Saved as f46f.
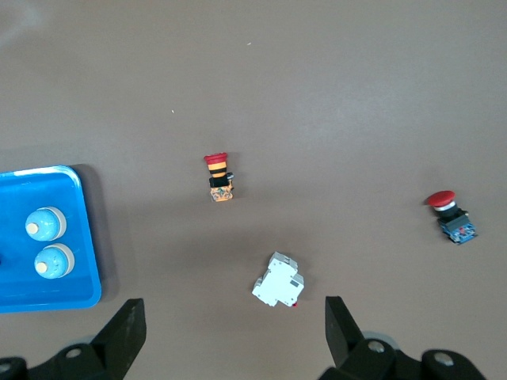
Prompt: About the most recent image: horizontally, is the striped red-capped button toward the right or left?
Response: right

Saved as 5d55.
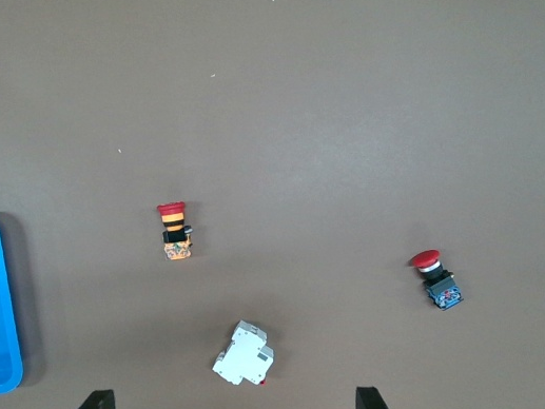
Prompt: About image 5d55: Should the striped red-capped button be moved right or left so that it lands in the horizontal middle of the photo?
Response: right

